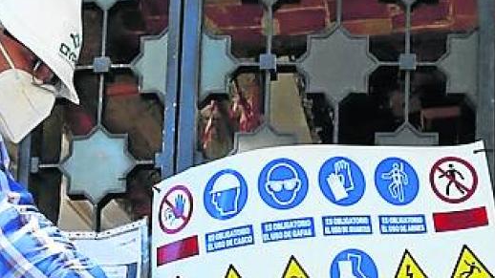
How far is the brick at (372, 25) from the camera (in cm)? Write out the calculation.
Edges: (344, 25), (393, 21)
Real size ~ 18.4 cm
Size in pixels = sqrt((393 - 344)**2 + (25 - 21)**2) = 49 px
Focal length ~ 1260 px
Distance from the camera = focal length * real size / size in pixels = 1260 * 18.4 / 49 = 473.1 cm
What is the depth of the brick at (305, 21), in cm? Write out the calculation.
Edges: (275, 21), (330, 19)
Real size ~ 20.1 cm
Size in pixels = sqrt((330 - 275)**2 + (21 - 19)**2) = 55 px
Distance from the camera = focal length * real size / size in pixels = 1260 * 20.1 / 55 = 460.5 cm
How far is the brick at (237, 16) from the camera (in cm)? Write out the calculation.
Edges: (205, 20), (263, 17)
Real size ~ 21.1 cm
Size in pixels = sqrt((263 - 205)**2 + (20 - 17)**2) = 58 px
Distance from the camera = focal length * real size / size in pixels = 1260 * 21.1 / 58 = 458.4 cm
